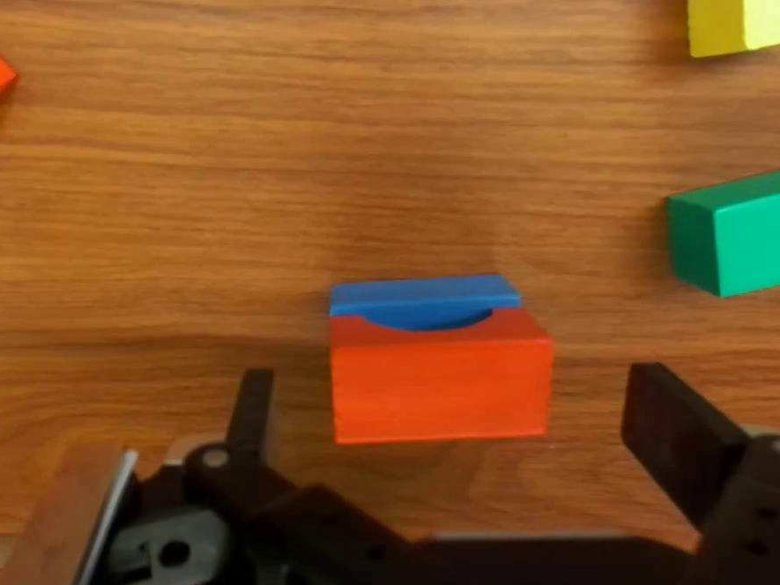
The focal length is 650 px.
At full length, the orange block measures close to 0.060 m.
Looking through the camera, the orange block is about 0.180 m away.
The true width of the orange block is 0.031 m.
